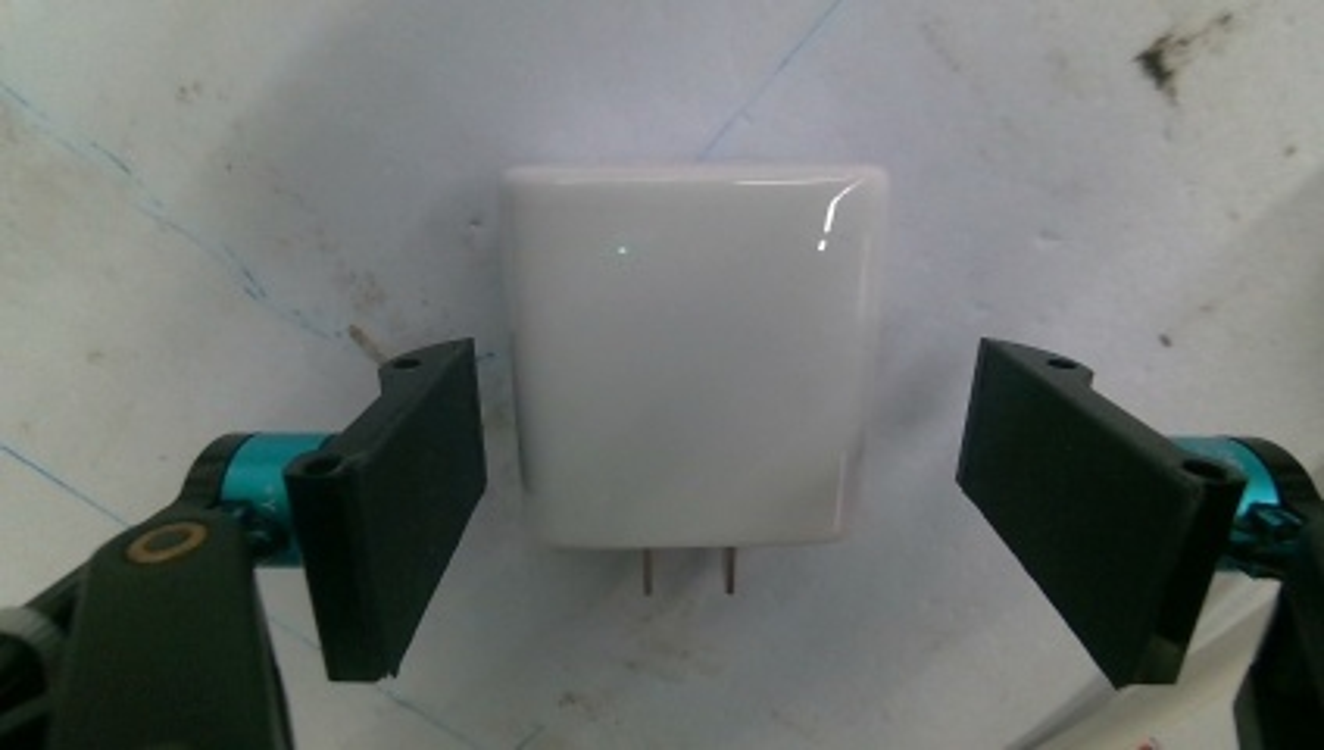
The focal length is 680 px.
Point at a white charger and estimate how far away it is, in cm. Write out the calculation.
Location: (691, 273)
Edges: (694, 167), (694, 545)
Size in the image = 545 − 167 = 378 px
Real size ≈ 4.7 cm
Distance from the camera = focal length × real size / size in the image = 680 × 4.7 / 378 = 8.5 cm
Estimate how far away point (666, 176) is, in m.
0.07
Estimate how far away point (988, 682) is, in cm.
13.2
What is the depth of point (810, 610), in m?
0.13
